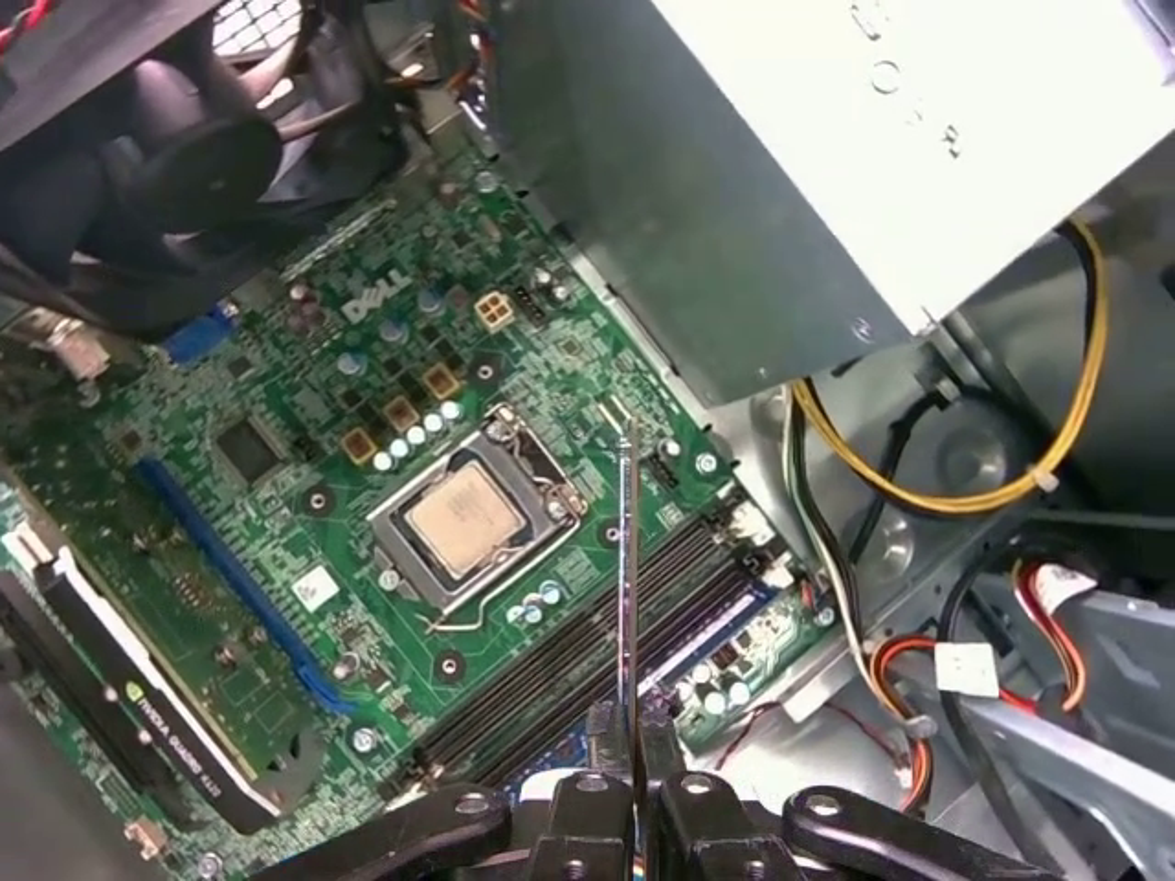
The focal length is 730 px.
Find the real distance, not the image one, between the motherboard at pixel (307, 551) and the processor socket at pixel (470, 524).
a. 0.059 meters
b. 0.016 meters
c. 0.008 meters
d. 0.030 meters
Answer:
a
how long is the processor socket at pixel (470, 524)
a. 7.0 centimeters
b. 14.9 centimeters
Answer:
a
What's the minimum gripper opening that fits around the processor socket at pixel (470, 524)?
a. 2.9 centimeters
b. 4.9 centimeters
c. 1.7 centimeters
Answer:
b
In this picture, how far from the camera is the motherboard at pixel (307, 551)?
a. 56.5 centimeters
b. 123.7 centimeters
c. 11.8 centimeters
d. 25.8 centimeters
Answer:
d
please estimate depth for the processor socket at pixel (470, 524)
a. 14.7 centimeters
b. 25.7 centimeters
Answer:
b
